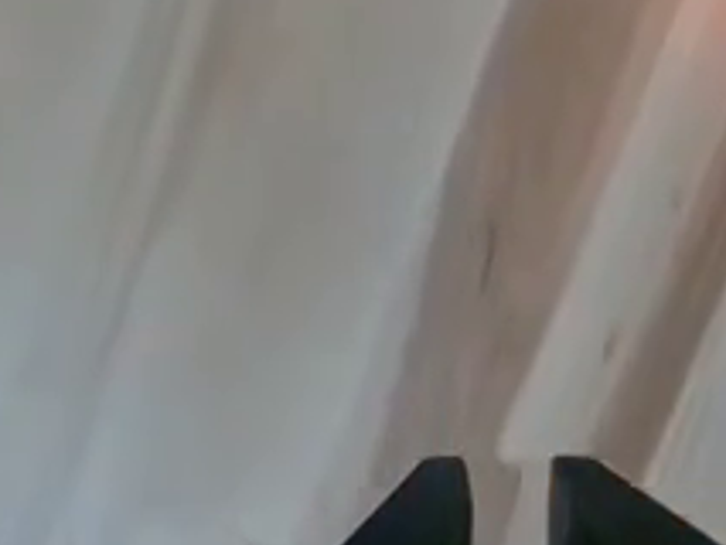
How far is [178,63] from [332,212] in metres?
0.056

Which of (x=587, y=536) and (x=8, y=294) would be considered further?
(x=8, y=294)

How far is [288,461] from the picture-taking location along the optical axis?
30.8 cm

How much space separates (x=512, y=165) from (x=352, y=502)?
0.104 m

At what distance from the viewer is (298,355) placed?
30.5 cm

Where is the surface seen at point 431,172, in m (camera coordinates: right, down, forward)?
(0.019, -0.027, 0.301)

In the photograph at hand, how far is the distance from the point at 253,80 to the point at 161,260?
0.177ft

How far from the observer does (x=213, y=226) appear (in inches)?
11.76

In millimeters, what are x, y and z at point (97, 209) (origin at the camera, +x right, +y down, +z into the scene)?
(-70, -16, 296)

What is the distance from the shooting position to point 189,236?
0.980 feet

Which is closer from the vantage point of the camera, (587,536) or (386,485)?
(587,536)

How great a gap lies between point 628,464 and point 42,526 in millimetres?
166

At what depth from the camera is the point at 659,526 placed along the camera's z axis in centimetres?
8.6

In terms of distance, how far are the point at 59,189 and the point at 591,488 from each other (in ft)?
0.746

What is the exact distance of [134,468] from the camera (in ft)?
0.999

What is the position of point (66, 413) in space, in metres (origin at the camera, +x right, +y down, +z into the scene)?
(-0.080, 0.039, 0.301)

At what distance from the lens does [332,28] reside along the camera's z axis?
0.968 ft

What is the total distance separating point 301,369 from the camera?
305 millimetres

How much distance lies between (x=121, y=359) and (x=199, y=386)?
0.073ft

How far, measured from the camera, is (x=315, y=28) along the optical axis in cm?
29.5
